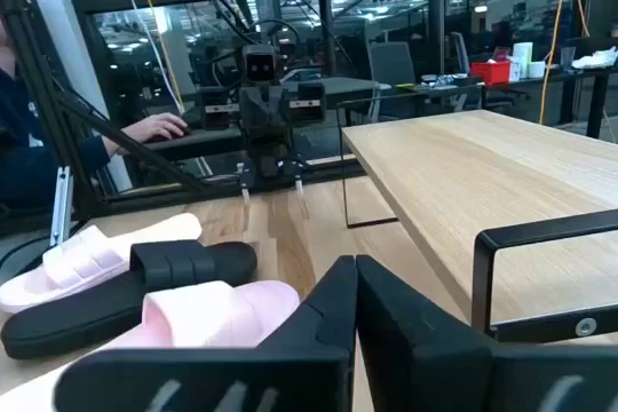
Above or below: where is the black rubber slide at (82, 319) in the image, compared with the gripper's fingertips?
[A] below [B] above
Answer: A
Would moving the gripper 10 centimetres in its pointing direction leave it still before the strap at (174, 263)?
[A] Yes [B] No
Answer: A
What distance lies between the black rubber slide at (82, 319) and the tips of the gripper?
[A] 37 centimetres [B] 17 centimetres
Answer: A
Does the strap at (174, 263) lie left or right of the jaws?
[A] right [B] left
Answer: B
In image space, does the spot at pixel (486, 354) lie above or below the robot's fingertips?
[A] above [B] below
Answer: B
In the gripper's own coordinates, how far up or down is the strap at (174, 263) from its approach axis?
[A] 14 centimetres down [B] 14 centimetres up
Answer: A
